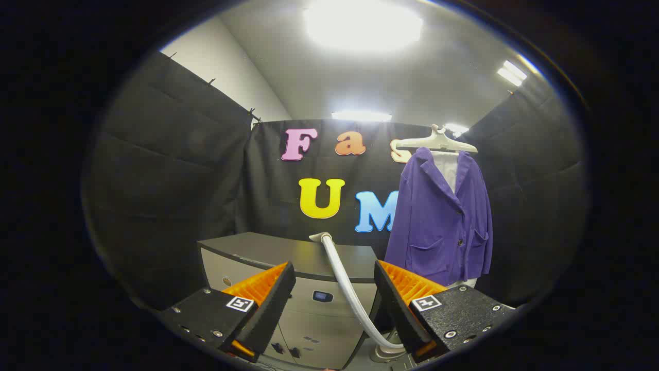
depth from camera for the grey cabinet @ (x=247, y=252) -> That's 376 mm.
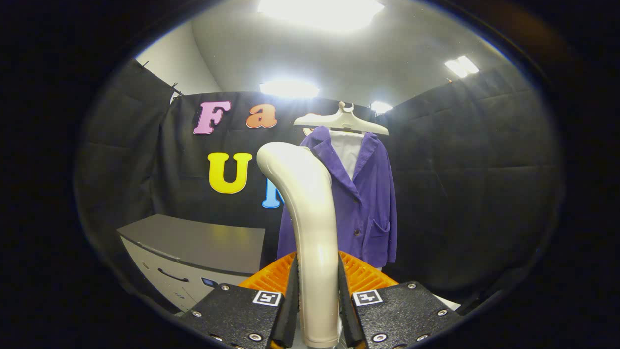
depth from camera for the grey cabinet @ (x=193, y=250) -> That's 299 mm.
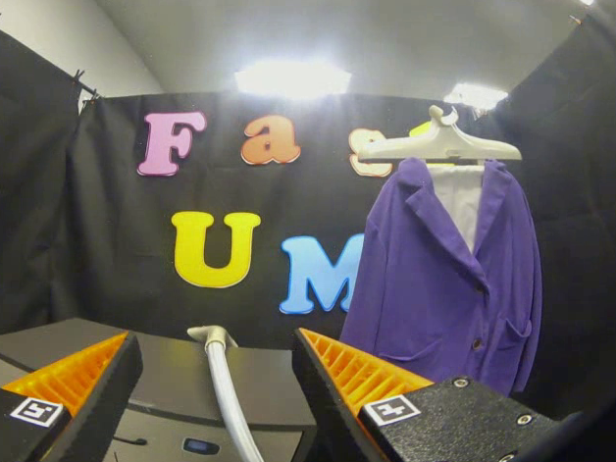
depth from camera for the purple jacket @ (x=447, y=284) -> That's 512 mm.
